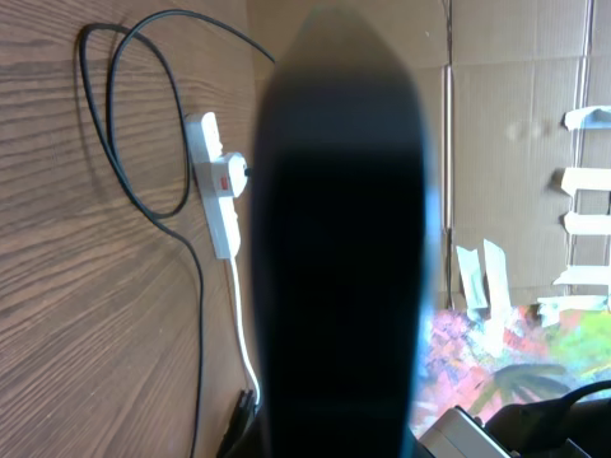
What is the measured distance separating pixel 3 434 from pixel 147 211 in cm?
21.3

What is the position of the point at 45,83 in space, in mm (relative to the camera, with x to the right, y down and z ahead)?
(-174, -98, 290)

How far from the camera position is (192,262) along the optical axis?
51.9 cm

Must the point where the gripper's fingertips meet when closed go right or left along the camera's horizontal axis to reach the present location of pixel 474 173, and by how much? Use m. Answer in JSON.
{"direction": "right", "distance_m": 0.399}

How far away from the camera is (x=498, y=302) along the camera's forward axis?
41.55 inches

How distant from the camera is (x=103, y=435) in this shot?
326mm

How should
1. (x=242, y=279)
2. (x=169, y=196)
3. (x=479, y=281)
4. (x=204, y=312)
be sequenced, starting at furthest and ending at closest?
(x=479, y=281)
(x=242, y=279)
(x=204, y=312)
(x=169, y=196)

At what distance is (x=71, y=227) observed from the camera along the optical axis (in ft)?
1.009

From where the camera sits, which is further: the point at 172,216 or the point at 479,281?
the point at 479,281

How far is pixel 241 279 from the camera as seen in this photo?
71.3 centimetres

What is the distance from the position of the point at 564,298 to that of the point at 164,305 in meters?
1.026

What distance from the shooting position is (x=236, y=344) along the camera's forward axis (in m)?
0.673

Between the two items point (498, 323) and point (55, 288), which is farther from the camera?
point (498, 323)

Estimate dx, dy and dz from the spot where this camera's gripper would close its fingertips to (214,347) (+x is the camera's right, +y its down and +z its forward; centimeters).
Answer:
(-13.0, 12.9, 48.1)

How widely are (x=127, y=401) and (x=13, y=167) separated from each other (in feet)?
0.694

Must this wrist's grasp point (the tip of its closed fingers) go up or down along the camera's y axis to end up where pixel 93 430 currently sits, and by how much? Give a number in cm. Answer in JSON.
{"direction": "down", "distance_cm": 11.5}

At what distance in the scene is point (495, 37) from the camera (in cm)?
87.4

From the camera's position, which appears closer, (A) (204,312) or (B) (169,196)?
(B) (169,196)

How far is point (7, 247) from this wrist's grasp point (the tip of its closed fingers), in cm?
23.9

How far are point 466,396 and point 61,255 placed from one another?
116.5cm

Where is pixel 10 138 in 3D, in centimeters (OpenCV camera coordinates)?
(-17.6, -5.5, 26.0)

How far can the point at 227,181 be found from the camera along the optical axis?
0.538 meters

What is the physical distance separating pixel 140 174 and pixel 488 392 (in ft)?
3.706

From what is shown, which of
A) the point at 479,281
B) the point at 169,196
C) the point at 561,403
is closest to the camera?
the point at 561,403

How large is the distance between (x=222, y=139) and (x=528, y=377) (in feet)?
3.436

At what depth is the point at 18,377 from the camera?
0.253m

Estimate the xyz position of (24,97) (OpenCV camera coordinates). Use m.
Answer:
(-0.176, -0.083, 0.272)
